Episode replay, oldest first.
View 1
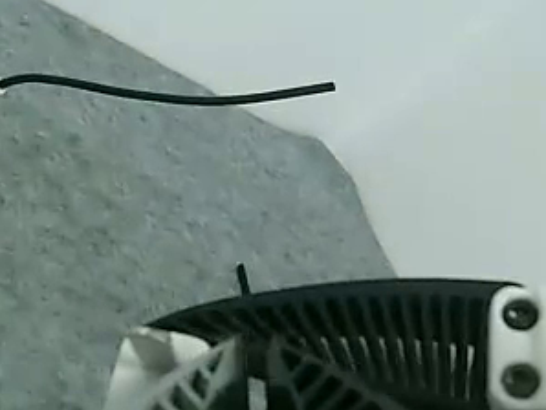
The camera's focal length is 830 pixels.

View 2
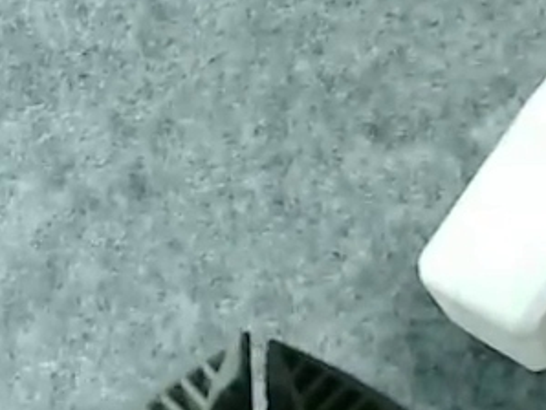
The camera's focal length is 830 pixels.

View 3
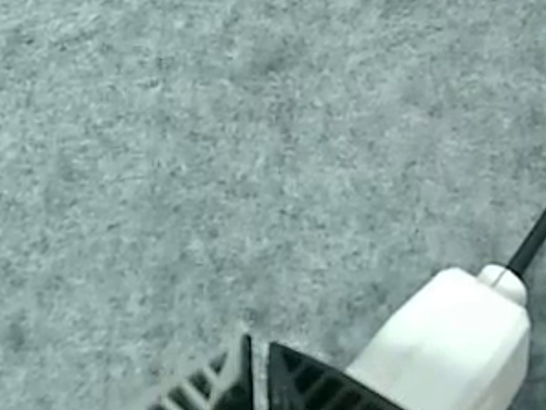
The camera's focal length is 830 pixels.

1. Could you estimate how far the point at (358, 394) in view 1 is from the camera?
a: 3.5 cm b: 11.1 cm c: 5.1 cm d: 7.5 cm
b: 11.1 cm
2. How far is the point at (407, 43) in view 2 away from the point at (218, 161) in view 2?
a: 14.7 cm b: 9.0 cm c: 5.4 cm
c: 5.4 cm
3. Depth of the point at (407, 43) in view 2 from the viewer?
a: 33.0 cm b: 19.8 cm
b: 19.8 cm
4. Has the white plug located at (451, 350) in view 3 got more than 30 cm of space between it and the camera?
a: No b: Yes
a: No
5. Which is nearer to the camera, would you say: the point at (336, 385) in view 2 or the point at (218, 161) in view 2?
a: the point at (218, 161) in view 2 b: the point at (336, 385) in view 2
b: the point at (336, 385) in view 2
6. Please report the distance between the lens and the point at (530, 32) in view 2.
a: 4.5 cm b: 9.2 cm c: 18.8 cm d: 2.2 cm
c: 18.8 cm
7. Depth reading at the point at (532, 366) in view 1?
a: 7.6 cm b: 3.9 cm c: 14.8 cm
c: 14.8 cm
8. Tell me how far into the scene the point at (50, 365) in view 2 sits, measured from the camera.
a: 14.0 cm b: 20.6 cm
b: 20.6 cm
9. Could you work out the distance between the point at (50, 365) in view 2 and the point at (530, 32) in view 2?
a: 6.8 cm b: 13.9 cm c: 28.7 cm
b: 13.9 cm
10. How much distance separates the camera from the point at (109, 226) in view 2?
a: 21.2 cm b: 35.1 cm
a: 21.2 cm
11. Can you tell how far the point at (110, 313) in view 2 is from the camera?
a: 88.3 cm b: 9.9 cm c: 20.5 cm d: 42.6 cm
c: 20.5 cm
